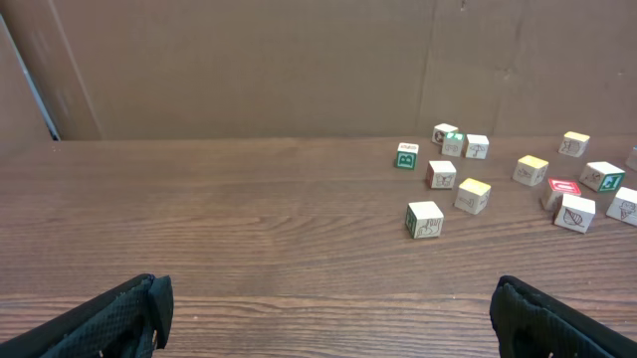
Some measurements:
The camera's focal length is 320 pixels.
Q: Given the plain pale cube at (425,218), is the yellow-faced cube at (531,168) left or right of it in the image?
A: Right.
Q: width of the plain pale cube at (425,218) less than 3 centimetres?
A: No.
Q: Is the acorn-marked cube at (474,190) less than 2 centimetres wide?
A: No.
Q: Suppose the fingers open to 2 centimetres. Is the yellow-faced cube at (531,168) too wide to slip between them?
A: Yes.
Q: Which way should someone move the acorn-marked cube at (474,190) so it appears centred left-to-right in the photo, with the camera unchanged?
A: Left.
